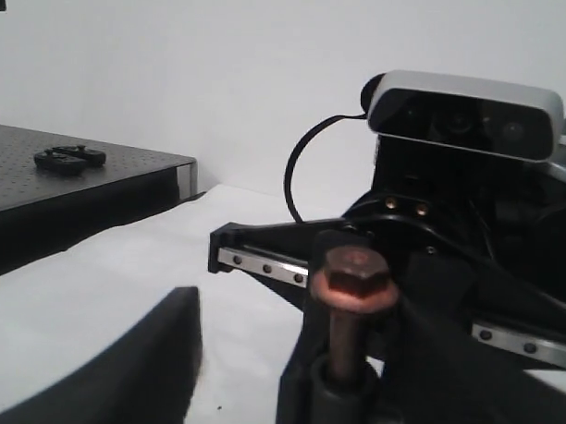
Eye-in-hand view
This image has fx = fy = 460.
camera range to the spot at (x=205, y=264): 22.5 inches.
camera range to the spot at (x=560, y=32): 24.3 inches.
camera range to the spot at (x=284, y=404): 4.6 inches.
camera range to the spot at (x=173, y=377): 3.2 inches.
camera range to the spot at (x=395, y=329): 3.8 inches.
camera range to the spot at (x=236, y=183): 35.1 inches.
